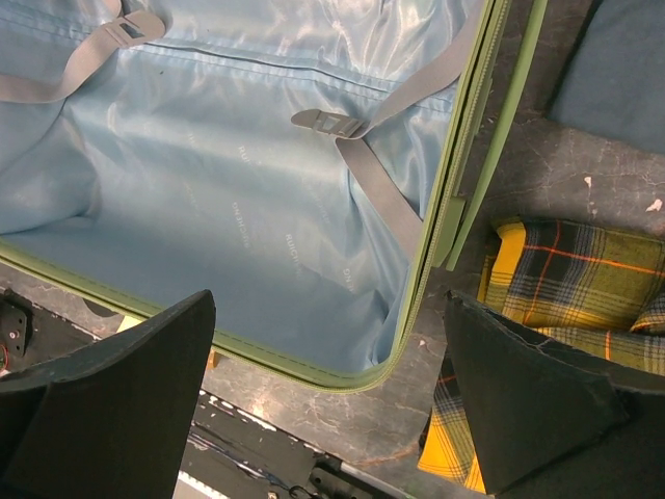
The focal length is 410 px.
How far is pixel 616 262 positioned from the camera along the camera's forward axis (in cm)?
28.1

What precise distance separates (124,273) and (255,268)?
0.383 ft

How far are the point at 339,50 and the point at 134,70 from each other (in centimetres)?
21.4

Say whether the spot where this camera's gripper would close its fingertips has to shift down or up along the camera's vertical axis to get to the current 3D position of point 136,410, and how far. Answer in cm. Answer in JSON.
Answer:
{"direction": "down", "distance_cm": 1.9}

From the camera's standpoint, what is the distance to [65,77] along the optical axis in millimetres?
391

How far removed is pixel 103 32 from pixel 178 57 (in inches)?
2.95

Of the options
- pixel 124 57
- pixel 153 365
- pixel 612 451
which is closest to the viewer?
pixel 612 451

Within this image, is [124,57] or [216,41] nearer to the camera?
[216,41]

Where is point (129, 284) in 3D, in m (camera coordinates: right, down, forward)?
(-0.172, 0.028, 0.341)

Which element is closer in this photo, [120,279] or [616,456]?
[616,456]

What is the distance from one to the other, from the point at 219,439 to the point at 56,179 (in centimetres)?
33.1

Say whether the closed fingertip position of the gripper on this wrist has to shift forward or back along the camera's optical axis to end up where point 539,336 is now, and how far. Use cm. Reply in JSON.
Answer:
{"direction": "back", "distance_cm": 5.1}

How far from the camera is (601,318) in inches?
11.46

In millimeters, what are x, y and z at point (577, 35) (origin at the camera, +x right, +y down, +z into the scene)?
(178, -156, 291)

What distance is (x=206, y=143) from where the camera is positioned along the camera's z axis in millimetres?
373

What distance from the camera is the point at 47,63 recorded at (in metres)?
0.387

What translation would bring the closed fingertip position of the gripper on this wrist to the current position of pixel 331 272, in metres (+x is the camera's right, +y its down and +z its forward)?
(0.001, 0.003, 0.225)

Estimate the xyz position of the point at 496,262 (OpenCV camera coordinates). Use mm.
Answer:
(119, 8, 294)

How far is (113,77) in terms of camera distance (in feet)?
1.323

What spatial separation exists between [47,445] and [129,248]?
382 mm

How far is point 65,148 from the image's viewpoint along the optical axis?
422 millimetres

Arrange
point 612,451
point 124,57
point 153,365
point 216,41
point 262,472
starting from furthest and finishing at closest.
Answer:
point 262,472, point 124,57, point 216,41, point 153,365, point 612,451

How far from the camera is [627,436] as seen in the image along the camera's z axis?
0.057m

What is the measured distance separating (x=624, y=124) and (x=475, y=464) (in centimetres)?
27.4

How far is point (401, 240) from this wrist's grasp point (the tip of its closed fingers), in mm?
149

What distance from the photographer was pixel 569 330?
0.959 ft
